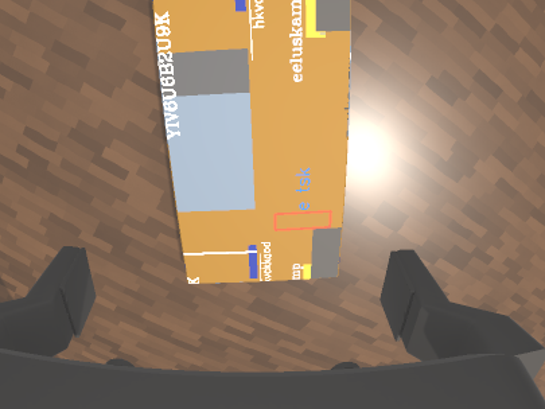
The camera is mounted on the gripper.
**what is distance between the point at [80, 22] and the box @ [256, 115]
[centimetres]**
13.0 cm

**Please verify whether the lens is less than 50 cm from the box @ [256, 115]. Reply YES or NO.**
YES

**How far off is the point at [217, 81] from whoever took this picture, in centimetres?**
24.2 cm

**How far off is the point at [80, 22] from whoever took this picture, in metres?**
0.234 m

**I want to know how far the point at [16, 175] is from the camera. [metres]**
0.286 m

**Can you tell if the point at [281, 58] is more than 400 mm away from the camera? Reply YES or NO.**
NO

